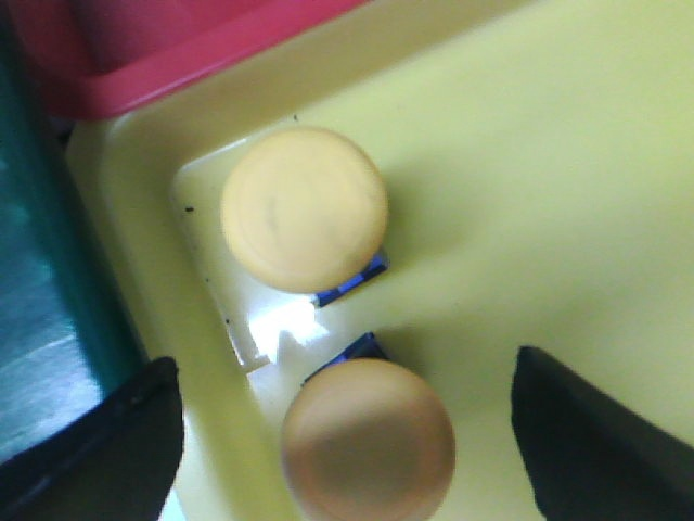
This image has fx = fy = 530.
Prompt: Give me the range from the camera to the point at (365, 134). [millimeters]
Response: It's about 196 millimeters away.

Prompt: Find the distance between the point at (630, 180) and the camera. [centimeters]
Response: The point at (630, 180) sits about 18.9 centimeters away.

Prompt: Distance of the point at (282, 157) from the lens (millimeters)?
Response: Approximately 119 millimeters.

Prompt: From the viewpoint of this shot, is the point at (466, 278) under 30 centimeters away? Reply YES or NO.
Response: YES.

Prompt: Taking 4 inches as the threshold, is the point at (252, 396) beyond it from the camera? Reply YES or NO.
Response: YES.

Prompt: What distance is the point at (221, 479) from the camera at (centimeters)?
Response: Approximately 16.2 centimeters.

